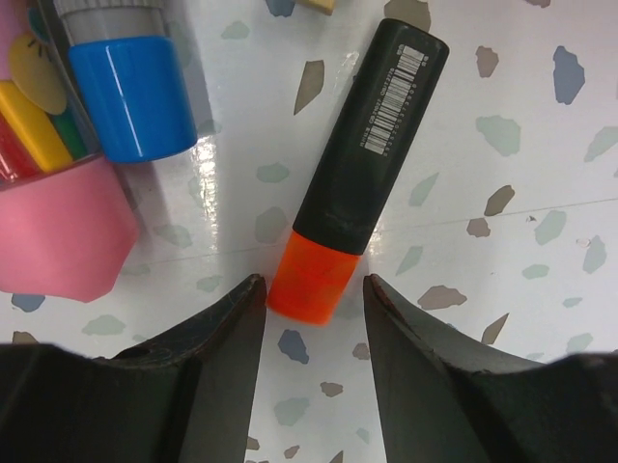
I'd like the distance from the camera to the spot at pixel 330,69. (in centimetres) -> 12.5 cm
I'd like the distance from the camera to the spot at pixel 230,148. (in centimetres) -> 13.2 cm
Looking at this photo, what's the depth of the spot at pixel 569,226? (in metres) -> 0.153 m
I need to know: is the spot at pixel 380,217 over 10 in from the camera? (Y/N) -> N
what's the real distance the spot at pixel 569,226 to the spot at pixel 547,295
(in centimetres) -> 3.2 cm
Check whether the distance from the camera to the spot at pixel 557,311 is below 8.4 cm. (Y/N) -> N
